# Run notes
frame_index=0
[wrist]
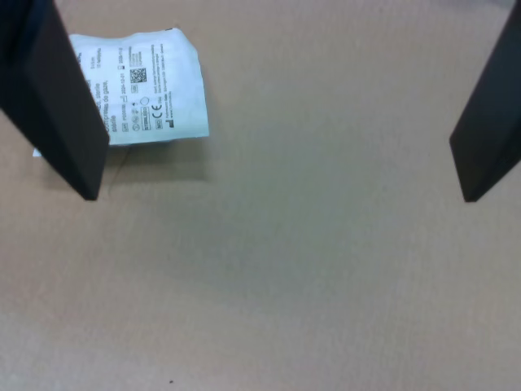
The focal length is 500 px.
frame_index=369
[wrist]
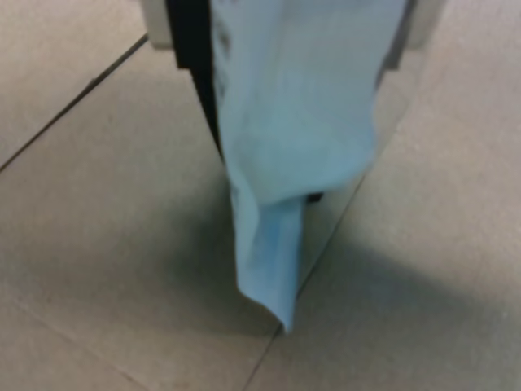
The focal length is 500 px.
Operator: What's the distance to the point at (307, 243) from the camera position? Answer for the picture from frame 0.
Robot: 27.0 cm
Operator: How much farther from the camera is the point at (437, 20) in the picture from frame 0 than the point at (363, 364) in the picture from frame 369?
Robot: 25.1 cm
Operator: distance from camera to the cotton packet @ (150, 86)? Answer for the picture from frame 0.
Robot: 25.6 cm
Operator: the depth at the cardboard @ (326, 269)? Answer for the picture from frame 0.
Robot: 26.6 cm
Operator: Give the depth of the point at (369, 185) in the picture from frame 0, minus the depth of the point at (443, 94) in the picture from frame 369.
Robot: 15.2 cm
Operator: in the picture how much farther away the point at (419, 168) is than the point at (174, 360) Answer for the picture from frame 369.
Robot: 3.0 cm
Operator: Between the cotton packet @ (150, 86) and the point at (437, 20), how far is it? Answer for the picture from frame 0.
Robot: 20.7 cm
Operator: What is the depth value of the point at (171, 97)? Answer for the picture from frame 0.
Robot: 25.5 cm
